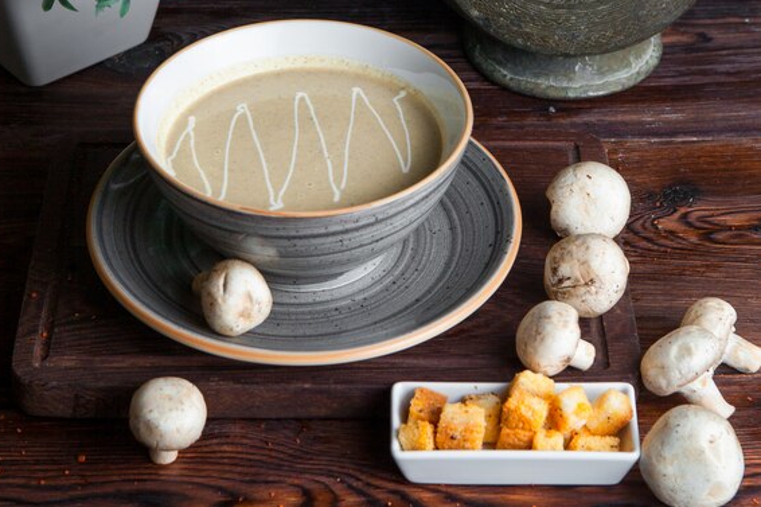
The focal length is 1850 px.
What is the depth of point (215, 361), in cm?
85.5
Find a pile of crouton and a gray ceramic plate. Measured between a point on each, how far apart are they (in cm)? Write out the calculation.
Pile of crouton: at (516, 420), depth: about 81.3 cm
Gray ceramic plate: at (326, 308), depth: about 87.2 cm
Difference across the image: about 9.7 cm
Depth difference = 87.2 - 81.3 = 5.9 cm
Straight-line distance = sqrt(difference across the image^2 + depth difference^2) = sqrt(9.7^2 + 5.9^2) = 11.4 cm
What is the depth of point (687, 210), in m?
0.981
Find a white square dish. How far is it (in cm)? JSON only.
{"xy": [511, 459], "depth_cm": 80.4}
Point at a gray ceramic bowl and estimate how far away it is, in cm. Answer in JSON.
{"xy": [304, 230], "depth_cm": 83.2}
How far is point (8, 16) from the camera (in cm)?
102.7
